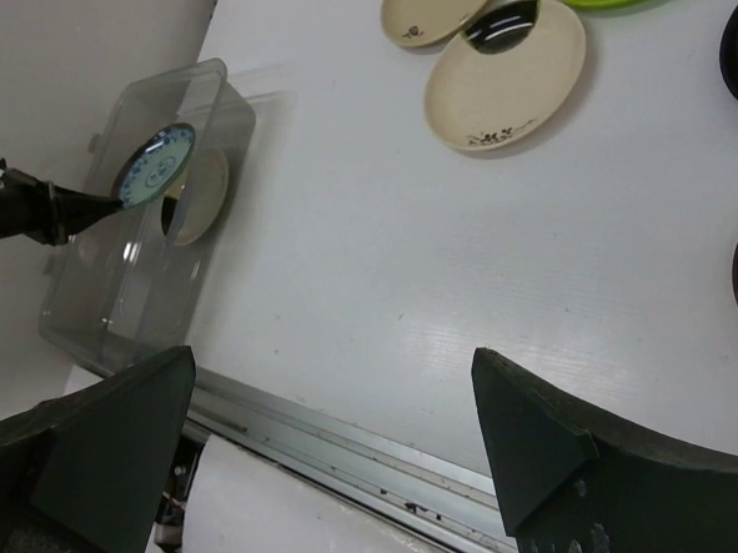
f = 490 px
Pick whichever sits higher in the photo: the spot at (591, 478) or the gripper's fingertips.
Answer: the gripper's fingertips
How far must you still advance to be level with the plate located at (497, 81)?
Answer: 37.0 cm
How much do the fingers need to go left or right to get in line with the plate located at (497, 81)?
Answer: right 14.3 cm
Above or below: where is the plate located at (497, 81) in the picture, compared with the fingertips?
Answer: above
